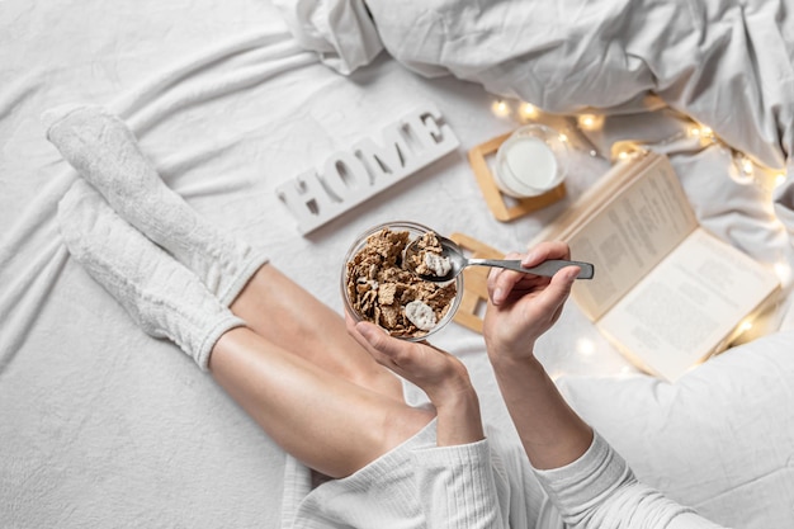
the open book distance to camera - 1.39 m
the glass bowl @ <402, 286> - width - 0.12 m
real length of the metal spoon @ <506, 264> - 0.19 m
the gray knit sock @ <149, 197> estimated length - 0.32 m
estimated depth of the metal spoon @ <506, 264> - 1.01 m
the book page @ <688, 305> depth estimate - 1.36 m
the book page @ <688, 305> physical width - 0.13 m
